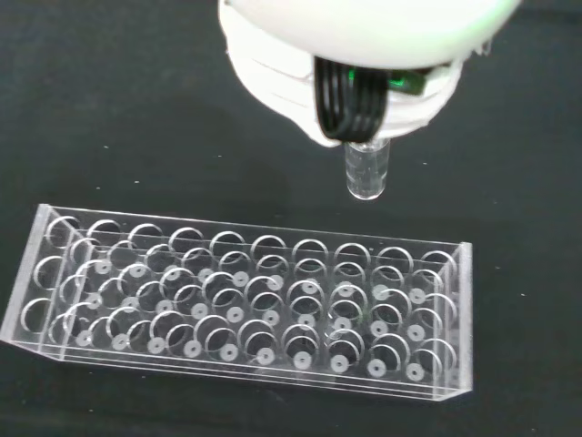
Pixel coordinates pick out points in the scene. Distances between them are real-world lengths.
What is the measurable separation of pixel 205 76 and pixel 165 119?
0.049m

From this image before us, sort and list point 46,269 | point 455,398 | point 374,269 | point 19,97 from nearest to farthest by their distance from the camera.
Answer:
point 46,269
point 455,398
point 374,269
point 19,97

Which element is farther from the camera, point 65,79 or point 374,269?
point 65,79

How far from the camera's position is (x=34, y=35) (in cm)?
46.5

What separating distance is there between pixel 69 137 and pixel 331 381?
26.6cm

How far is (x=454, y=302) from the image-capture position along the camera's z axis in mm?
315

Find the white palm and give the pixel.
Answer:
[364,55]

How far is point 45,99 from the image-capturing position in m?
0.440

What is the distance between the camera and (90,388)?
1.173ft

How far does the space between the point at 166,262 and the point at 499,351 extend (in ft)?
0.749

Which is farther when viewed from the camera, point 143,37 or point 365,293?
point 143,37

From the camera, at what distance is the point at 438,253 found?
35.1 cm

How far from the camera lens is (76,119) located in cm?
43.3

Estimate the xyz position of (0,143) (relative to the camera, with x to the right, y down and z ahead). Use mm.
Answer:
(-223, -58, 426)

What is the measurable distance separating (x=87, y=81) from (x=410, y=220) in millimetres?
276

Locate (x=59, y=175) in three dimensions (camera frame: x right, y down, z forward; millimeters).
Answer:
(-174, -33, 415)

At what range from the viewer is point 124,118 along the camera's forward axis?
1.420 ft

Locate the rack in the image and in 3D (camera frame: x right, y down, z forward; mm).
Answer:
(246, 300), at (-31, 55, 374)

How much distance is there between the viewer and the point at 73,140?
1.398 ft
